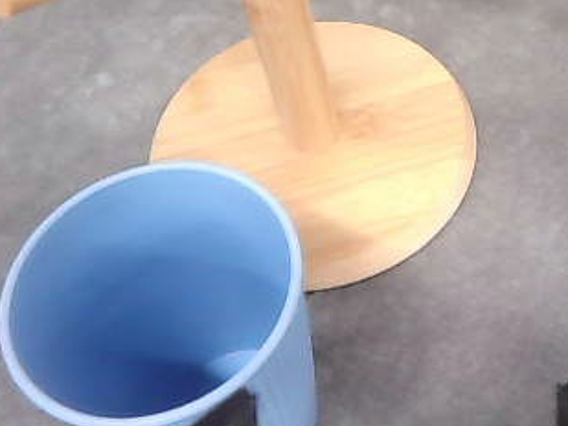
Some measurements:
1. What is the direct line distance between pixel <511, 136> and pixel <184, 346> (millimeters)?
174
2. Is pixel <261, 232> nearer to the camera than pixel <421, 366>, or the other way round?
pixel <261, 232>
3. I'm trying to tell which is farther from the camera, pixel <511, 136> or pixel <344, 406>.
pixel <511, 136>
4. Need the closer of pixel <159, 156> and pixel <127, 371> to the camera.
pixel <127, 371>
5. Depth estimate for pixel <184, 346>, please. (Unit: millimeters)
322
